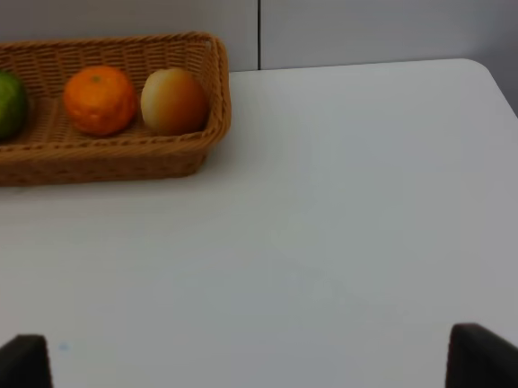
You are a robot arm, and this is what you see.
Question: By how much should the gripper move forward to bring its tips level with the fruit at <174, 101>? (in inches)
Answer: 16.9

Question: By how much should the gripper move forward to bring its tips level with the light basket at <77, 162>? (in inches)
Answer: 15.2

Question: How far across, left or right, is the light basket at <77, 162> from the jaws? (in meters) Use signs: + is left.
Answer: 0.143

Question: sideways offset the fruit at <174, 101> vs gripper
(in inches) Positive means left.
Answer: 2.2

